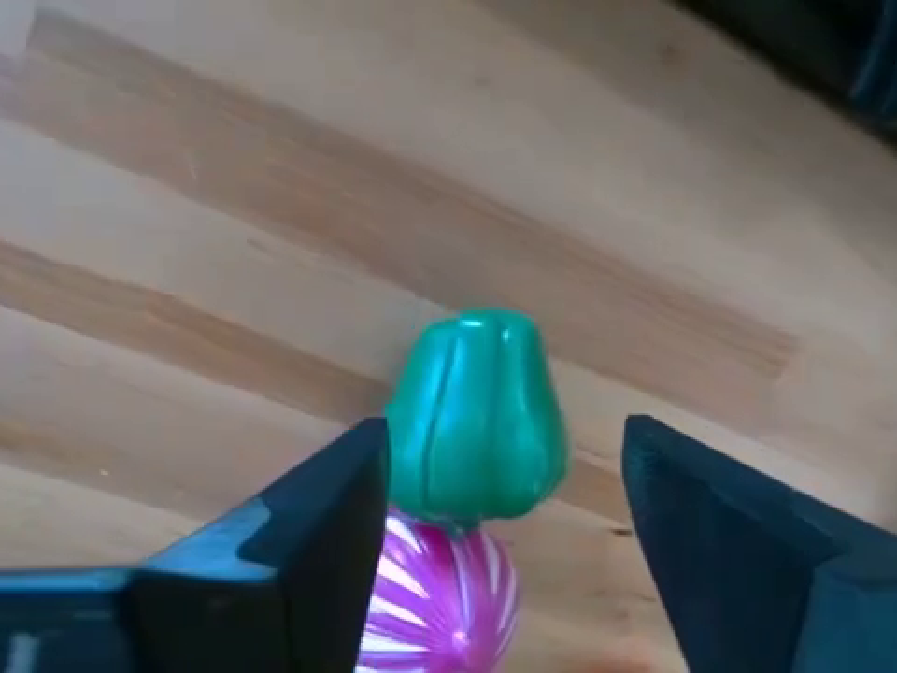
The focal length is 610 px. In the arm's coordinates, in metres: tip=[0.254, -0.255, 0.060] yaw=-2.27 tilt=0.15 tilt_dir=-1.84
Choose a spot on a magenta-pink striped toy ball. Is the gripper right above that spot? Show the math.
Magenta-pink striped toy ball: at (441, 615)
Going straight down, the gripper lands at: (478, 381)
Error right in the picture ≈ -0.009 m
Error up in the picture ≈ -0.061 m
Picture right, in the arm's axes = (cos(yaw), sin(yaw)) = (cos(-2.27), sin(-2.27)) = (-0.644, -0.765)
Picture up, in the arm's axes = (-sin(yaw), cos(yaw)) = (0.765, -0.644)
Move = error right × picture right + error up × picture up = -0.009 × (-0.644, -0.765) + (-0.061) × (0.765, -0.644) = (-0.041, 0.046) m
Goal = tip + move = (0.254, -0.255) + (-0.041, 0.046) = (0.213, -0.209) m
Distance to move = √((-0.041)² + 0.046²) = 0.062 m
Lined up (within 0.02 m)? 0.062 ≥ 0.02, so no
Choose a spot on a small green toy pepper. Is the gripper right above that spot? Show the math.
Small green toy pepper: at (479, 455)
Going straight down, the gripper lands at: (478, 381)
Error right in the picture ≈ 0.000 m
Error up in the picture ≈ -0.016 m
Picture right, in the arm's axes = (cos(yaw), sin(yaw)) = (cos(-2.27), sin(-2.27)) = (-0.644, -0.765)
Picture up, in the arm's axes = (-sin(yaw), cos(yaw)) = (0.765, -0.644)
Move = error right × picture right + error up × picture up = 0.000 × (-0.644, -0.765) + (-0.016) × (0.765, -0.644) = (-0.012, 0.010) m
Goal = tip + move = (0.254, -0.255) + (-0.012, 0.010) = (0.242, -0.245) m
Distance to move = √((-0.012)² + 0.010²) = 0.016 m
Lined up (within 0.02 m)? 0.016 < 0.02, so yes
